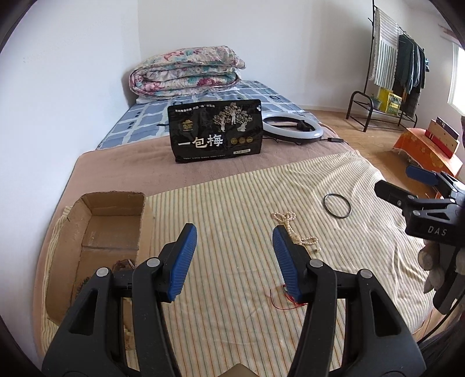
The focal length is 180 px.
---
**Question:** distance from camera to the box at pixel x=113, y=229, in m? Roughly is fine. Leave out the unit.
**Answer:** 0.29

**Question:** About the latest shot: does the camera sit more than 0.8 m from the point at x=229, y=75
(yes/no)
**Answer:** yes

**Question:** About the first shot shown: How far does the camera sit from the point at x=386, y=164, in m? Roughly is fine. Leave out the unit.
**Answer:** 1.06

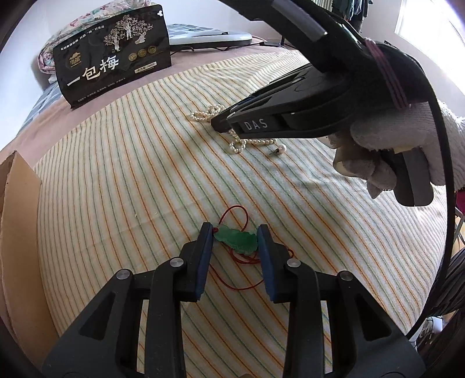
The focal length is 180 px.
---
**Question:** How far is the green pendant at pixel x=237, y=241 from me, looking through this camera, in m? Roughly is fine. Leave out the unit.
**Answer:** 0.12

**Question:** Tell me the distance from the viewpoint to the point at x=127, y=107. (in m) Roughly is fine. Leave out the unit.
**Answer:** 0.21

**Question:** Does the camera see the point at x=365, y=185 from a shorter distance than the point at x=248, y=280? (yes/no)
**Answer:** no

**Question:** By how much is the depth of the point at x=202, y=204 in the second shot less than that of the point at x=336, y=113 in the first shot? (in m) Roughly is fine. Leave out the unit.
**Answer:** 1.67

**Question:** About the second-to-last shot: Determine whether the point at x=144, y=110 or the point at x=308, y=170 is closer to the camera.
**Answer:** point at x=308, y=170

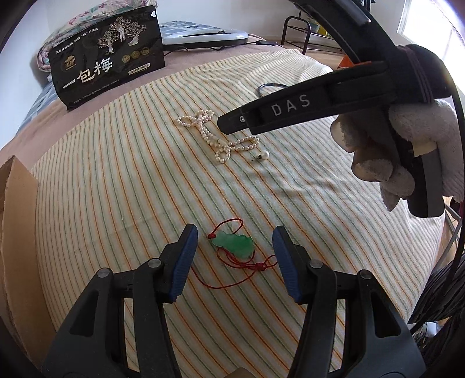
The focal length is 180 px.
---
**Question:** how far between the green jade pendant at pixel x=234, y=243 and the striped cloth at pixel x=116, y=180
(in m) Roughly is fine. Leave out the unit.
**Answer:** 0.13

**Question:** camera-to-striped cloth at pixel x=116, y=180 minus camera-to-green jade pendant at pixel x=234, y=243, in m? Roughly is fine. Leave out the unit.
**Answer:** 0.02

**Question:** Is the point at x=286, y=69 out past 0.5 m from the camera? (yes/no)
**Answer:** no

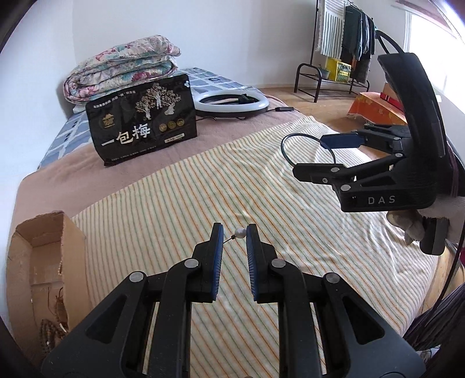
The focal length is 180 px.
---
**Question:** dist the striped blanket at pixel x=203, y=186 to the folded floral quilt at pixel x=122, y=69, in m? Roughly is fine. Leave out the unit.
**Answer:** 0.98

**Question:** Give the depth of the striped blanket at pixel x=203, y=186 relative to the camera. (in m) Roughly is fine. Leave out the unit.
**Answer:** 0.29

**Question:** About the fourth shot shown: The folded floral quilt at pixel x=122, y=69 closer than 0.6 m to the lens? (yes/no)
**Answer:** no

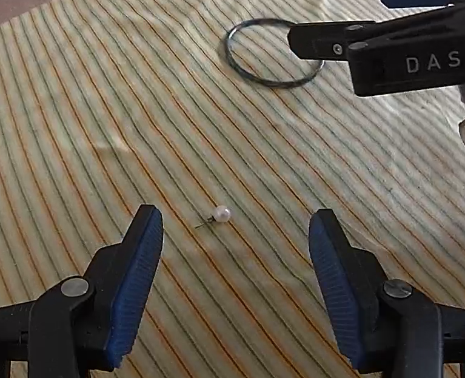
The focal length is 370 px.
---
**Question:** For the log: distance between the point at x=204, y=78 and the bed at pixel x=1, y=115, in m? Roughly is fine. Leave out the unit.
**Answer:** 0.14

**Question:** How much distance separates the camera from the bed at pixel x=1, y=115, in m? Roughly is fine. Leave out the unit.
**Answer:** 0.20

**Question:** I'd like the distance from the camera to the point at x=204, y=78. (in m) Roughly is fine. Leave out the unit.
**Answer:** 0.23

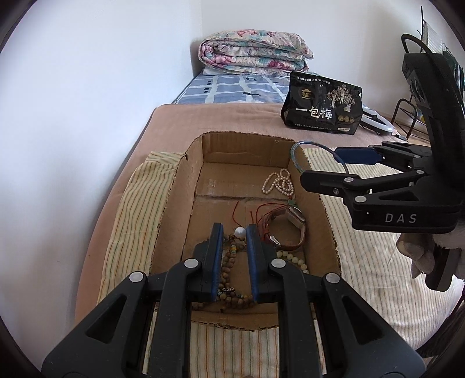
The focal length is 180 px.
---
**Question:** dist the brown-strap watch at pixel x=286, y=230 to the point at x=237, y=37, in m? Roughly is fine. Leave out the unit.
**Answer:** 1.09

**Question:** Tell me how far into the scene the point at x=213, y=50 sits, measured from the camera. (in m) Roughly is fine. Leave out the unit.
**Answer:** 0.89

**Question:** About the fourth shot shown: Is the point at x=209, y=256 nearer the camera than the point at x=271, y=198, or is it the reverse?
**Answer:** point at x=209, y=256

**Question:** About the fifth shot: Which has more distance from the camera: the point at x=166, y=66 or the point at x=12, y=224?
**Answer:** point at x=166, y=66

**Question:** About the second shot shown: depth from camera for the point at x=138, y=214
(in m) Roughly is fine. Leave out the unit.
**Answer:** 0.13

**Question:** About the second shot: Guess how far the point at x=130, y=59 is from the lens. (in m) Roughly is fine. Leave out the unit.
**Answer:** 0.24

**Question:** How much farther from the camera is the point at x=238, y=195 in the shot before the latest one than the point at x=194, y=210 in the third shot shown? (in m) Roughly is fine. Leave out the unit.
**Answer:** 0.05

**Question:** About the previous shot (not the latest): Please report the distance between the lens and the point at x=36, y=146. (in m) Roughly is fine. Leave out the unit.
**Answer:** 0.19

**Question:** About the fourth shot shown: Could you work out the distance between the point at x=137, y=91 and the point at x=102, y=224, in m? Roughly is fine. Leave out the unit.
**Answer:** 0.26

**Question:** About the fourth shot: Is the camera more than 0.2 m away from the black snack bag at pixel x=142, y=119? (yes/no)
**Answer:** yes

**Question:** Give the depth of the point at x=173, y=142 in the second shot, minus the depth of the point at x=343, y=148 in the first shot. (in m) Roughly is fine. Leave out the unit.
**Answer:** -0.36

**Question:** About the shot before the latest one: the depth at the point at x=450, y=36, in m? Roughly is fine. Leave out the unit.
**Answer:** 0.11

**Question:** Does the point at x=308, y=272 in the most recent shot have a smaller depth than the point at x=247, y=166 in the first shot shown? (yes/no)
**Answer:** yes

